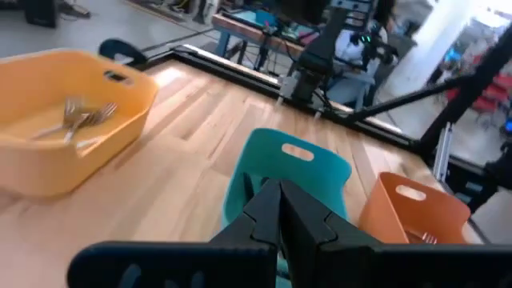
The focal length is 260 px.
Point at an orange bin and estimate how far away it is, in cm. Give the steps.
Location: (408, 207)
Edges: (368, 200), (462, 236)
Size in pixels = sqrt((462 - 368)^2 + (236 - 200)^2) = 101 px
Physical size ≈ 14.1 cm
Distance = focal length * physical size / size in pixels = 260 * 14.1 / 101 = 36.3 cm
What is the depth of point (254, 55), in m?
3.284
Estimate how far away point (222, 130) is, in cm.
47.7
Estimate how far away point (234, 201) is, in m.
0.330
